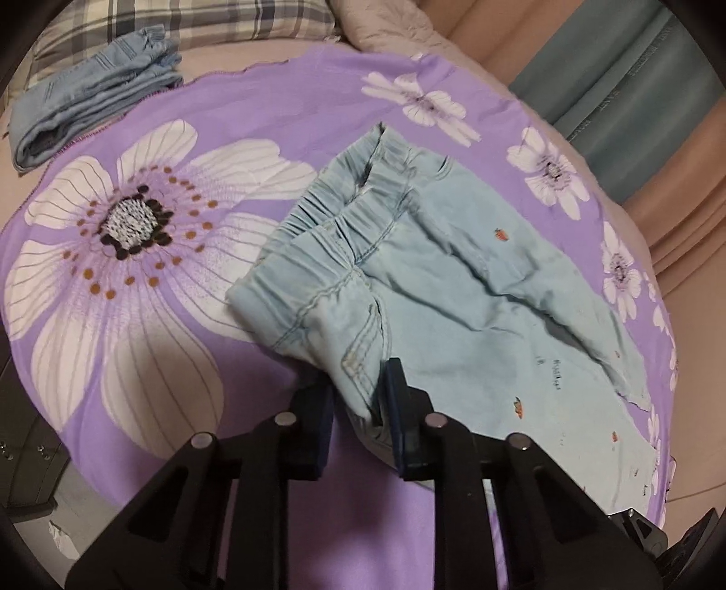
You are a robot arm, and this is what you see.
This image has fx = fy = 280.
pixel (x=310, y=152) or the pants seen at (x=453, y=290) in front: pants seen at (x=453, y=290)
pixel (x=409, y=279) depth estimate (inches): 6.7
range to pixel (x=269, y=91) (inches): 10.1
